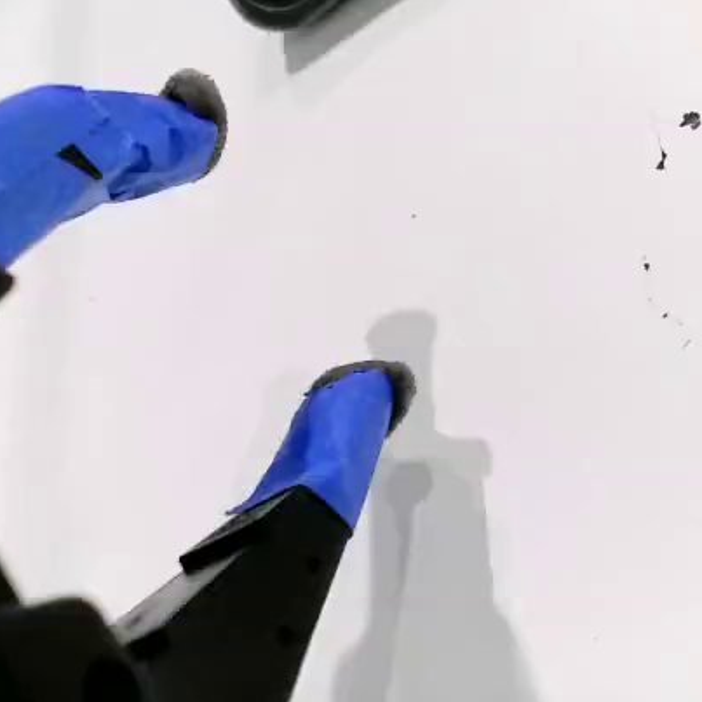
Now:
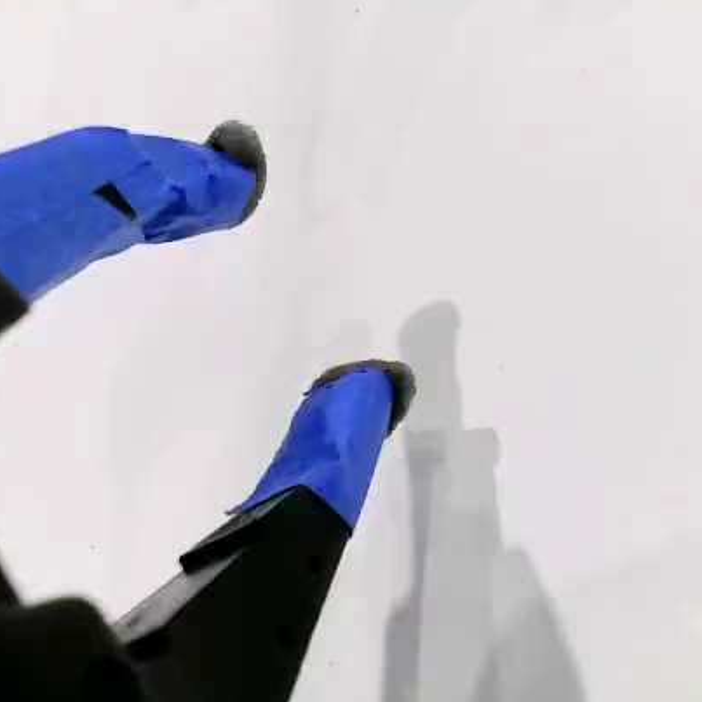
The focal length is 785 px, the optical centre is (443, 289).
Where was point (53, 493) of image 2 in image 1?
out of view
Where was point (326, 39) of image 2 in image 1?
[55, 293]
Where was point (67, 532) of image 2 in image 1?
out of view
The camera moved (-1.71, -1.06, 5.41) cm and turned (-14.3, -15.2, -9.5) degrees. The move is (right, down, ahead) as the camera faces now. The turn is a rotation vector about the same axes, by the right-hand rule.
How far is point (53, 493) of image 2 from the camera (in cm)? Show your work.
In image 1: out of view, so can't triangulate
Estimated depth ≈ 31.9 cm
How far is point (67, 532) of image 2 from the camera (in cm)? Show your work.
In image 1: out of view, so can't triangulate
Estimated depth ≈ 30.2 cm
